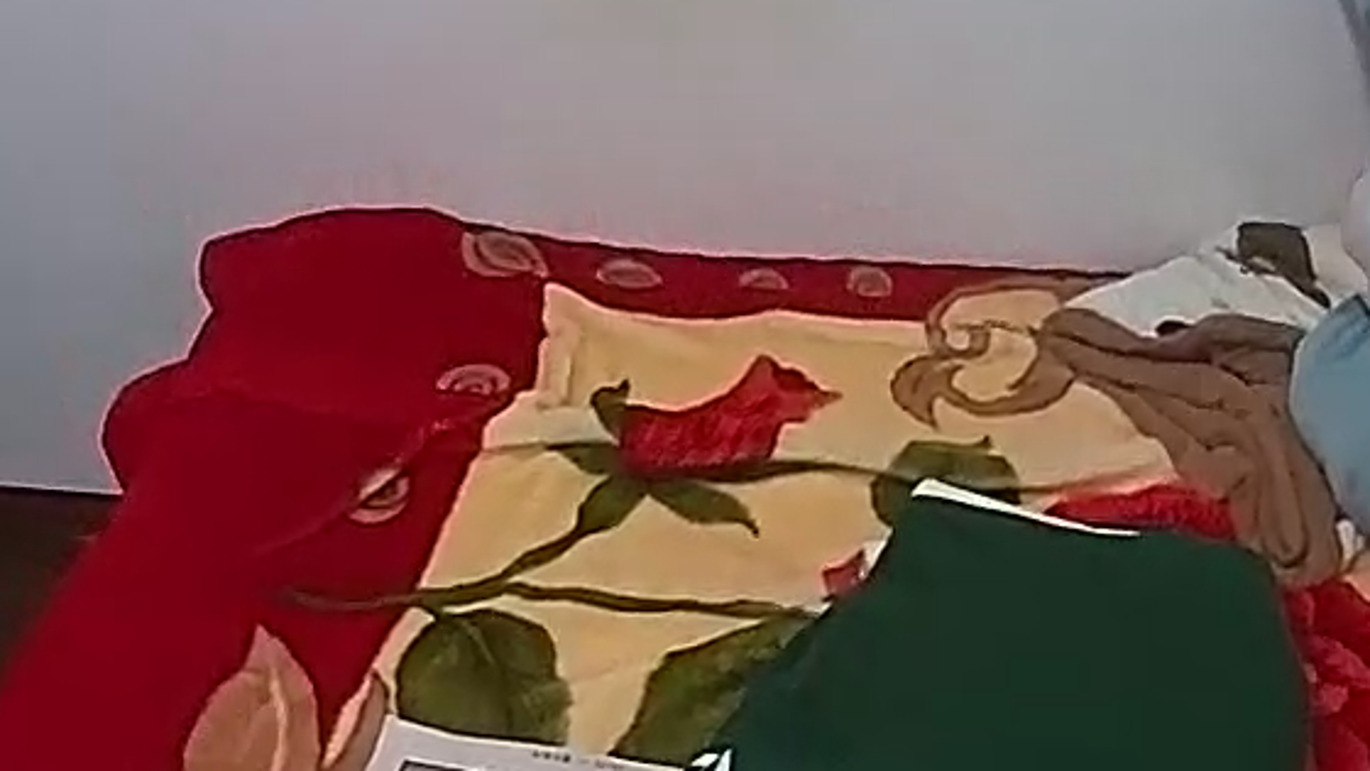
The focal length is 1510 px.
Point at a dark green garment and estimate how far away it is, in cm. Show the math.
Pixel: (1028, 703)
Edges: (762, 675), (1304, 735)
Size in pixels = sqrt((1304 - 762)**2 + (735 - 675)**2) = 545 px
Actual size ~ 29.1 cm
Distance from the camera = focal length * actual size / size in pixels = 1510 * 29.1 / 545 = 80.6 cm
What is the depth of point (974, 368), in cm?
120.4
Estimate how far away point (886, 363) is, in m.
1.22
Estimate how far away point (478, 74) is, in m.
1.32
